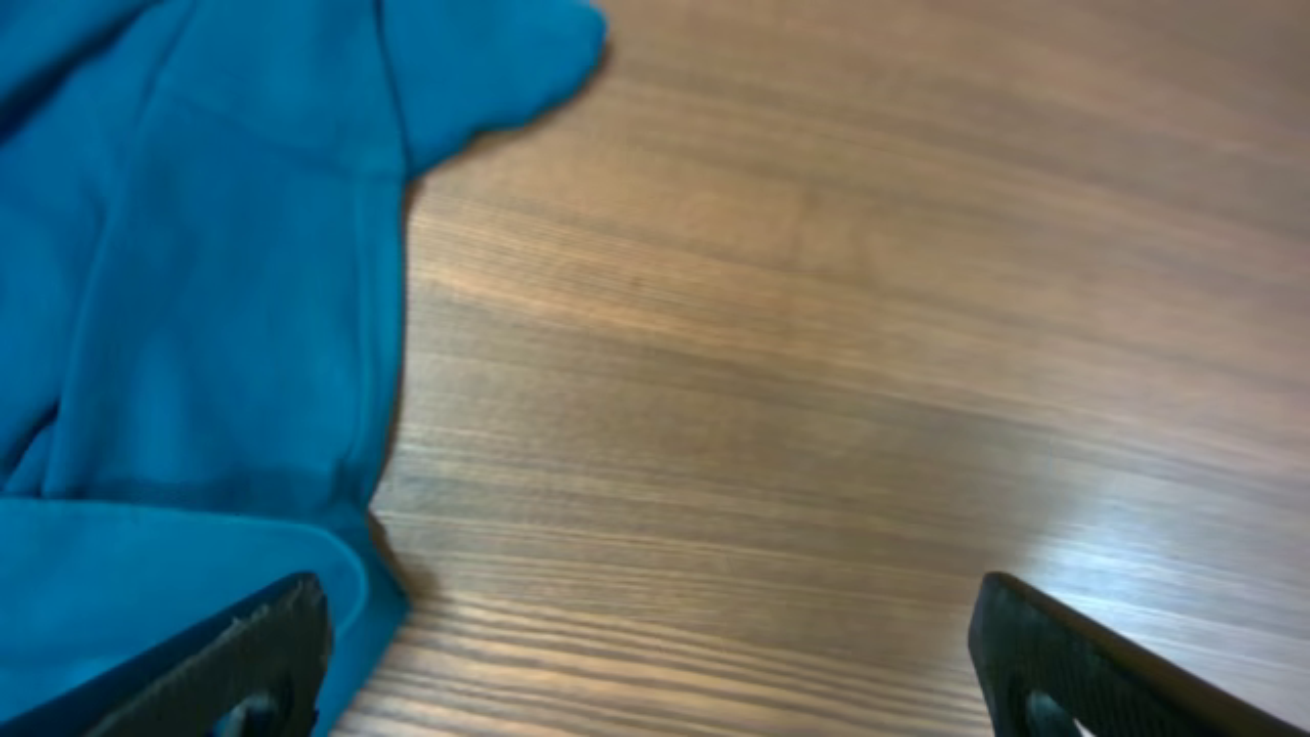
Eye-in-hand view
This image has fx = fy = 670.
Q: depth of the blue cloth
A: 25.1 centimeters
